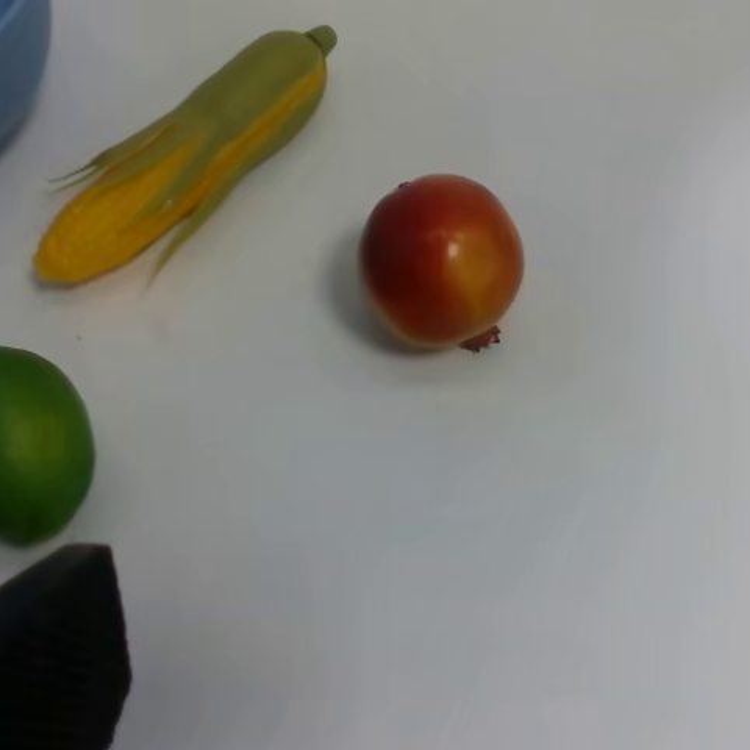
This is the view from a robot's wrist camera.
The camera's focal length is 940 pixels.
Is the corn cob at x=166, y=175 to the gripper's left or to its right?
Left, I think.

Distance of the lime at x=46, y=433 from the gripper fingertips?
Around 0.302 meters, I'd say.

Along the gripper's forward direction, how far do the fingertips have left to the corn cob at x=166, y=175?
Close to 0.354 meters.

